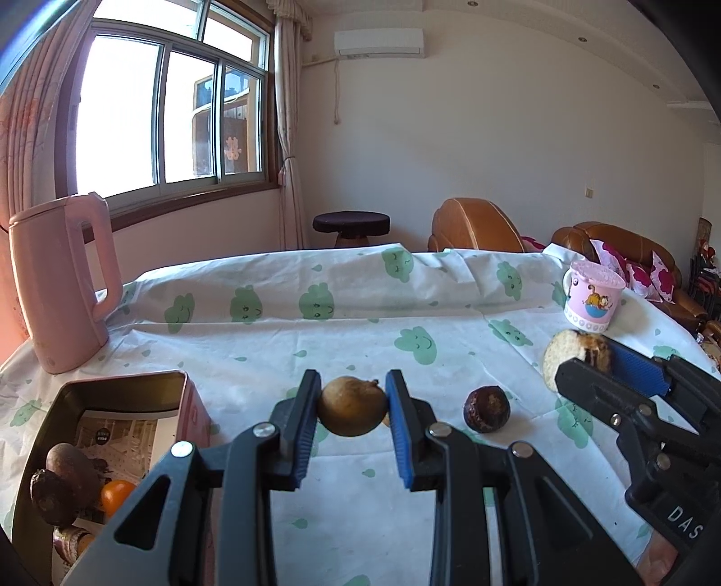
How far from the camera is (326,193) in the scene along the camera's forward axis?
233.9 cm

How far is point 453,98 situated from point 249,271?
2.50 metres

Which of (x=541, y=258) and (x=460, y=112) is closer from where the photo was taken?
(x=541, y=258)

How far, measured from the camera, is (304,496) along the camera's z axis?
140 mm

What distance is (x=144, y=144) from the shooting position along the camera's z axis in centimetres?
87.8

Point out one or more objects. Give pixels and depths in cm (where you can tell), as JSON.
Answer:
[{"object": "table", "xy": [450, 315], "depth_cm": 34.2}, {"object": "dark fruit", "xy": [487, 409], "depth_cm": 17.6}, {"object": "cup", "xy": [592, 302]}, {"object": "tin box", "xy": [134, 392], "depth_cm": 16.9}, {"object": "round fruit", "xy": [353, 405], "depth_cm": 9.8}, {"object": "jug", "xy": [59, 288]}]

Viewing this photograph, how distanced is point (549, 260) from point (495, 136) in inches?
87.92

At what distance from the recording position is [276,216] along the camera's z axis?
214.0cm

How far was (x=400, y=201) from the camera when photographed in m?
2.29

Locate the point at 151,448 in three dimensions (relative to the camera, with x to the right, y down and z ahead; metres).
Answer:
(-0.157, 0.109, 0.151)

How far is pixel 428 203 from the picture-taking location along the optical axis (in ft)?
7.41

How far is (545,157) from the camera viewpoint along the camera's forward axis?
5.929 ft

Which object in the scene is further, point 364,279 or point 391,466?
point 364,279

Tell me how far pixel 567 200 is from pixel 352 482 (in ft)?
9.75

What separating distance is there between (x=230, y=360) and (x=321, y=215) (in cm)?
202.6

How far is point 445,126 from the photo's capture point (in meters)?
1.91

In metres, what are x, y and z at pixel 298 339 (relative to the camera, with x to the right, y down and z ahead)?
(-0.059, 0.034, 0.294)

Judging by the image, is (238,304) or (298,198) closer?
(238,304)
